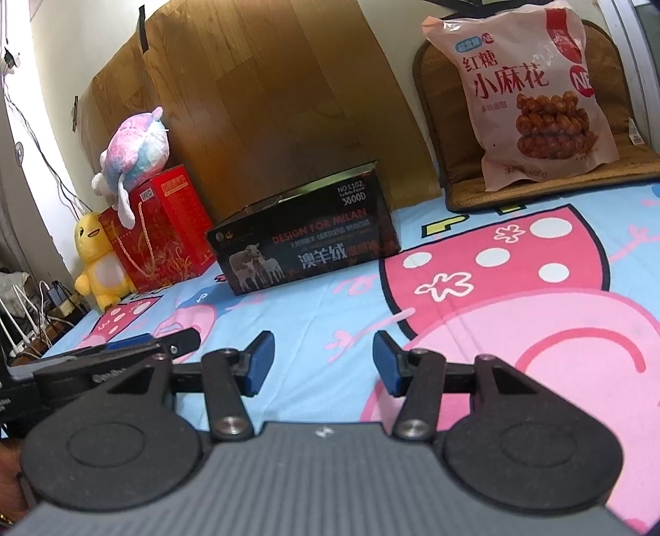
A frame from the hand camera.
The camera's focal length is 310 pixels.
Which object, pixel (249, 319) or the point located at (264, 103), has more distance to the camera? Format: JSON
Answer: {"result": "point located at (264, 103)"}
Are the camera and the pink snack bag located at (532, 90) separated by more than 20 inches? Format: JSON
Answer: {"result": false}
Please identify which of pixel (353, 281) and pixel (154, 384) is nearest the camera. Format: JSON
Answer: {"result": "pixel (154, 384)"}
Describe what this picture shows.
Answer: A black gripper is held over a bright blue and pink cartoon-print cloth, with a dark box, a red box, plush toys and a pink snack bag on a folding seat behind it.
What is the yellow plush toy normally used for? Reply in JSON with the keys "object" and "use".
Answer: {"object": "yellow plush toy", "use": "playing with, cuddling or decoration"}
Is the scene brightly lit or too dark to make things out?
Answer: Brightly lit
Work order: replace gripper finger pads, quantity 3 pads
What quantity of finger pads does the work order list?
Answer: 3 pads
